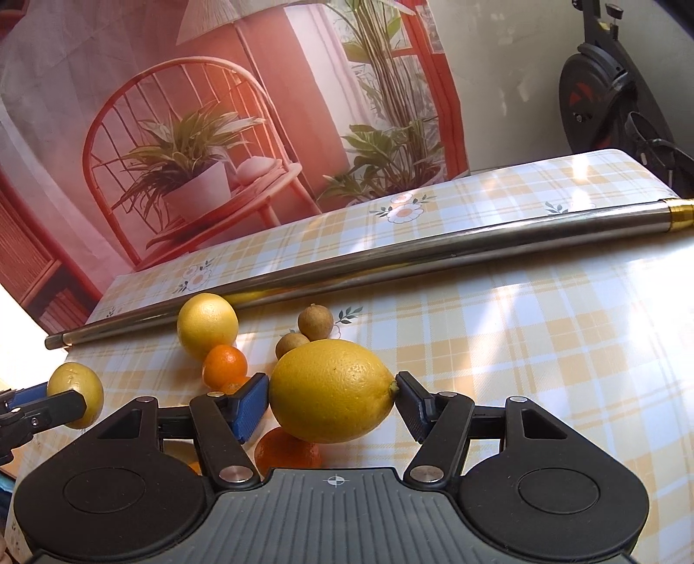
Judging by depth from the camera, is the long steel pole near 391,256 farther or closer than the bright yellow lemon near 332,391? farther
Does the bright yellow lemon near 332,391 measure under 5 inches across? Yes.
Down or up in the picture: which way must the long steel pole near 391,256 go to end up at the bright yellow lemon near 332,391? down
